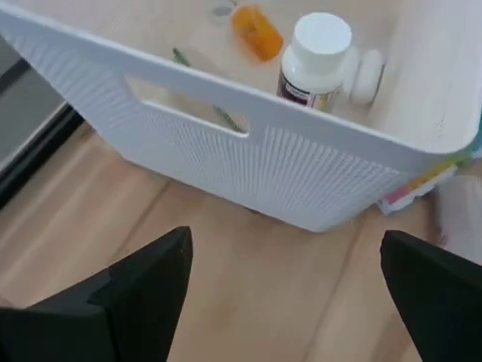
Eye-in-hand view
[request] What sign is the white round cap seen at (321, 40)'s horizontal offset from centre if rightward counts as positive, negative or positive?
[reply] positive
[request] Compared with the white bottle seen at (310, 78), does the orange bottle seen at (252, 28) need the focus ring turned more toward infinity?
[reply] yes
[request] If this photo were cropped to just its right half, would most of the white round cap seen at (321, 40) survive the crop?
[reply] yes
